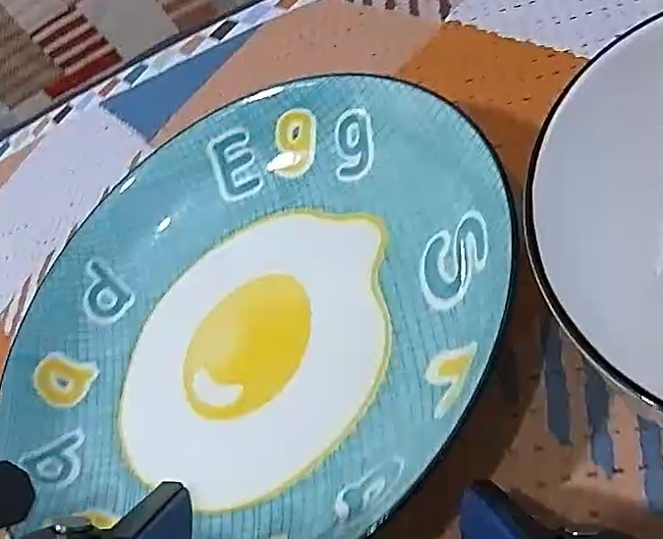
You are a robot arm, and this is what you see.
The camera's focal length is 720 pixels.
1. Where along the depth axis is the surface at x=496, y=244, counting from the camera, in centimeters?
18.8
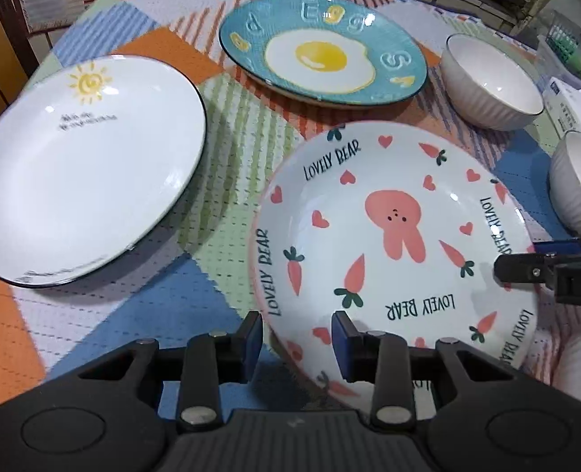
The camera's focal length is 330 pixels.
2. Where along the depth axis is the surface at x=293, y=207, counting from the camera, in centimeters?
20.2
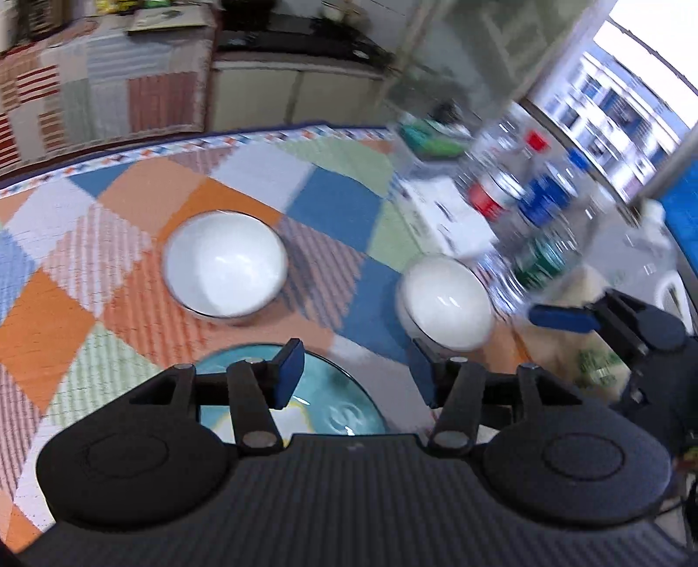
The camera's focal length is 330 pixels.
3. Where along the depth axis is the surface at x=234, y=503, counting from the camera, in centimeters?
4.3
